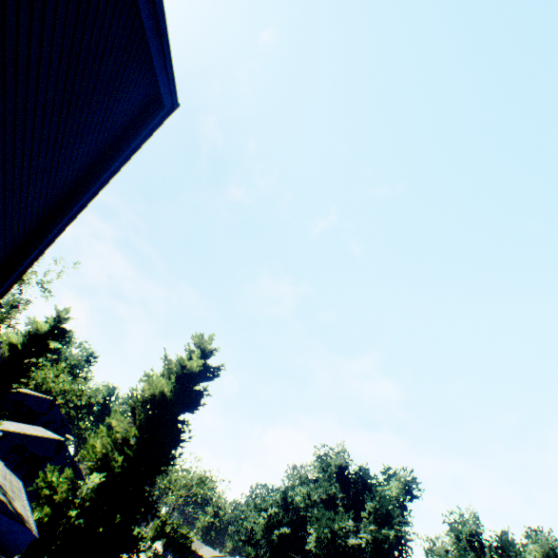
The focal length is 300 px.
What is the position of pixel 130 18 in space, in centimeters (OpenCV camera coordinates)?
(-225, -392, 464)

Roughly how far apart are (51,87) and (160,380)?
734 inches

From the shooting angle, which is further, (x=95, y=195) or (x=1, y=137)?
(x=95, y=195)

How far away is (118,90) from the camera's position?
581 centimetres

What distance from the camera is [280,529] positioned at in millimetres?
34307

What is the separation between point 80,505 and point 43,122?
18.9 meters

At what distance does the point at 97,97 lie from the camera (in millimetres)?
5464

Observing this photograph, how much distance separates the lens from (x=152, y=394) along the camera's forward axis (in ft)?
67.1

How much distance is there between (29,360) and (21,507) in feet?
93.6

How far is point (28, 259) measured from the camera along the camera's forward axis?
7.57 metres

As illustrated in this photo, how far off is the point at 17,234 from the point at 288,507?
44.1 m

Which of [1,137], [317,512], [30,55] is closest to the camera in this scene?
[30,55]

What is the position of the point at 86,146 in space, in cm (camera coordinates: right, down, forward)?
(-412, -280, 644)

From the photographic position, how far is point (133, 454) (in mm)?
17895

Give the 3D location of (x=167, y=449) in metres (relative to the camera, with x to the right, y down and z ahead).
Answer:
(-7.30, 11.19, 19.38)

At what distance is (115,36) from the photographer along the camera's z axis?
4.68m

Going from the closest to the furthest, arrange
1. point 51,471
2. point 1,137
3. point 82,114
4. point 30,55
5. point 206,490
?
1. point 30,55
2. point 1,137
3. point 82,114
4. point 51,471
5. point 206,490

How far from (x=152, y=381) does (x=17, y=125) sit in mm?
18300

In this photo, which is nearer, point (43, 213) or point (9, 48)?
point (9, 48)

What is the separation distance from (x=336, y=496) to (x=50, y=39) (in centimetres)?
4848

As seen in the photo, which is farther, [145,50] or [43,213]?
[43,213]

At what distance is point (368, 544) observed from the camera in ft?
111

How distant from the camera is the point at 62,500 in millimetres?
14845
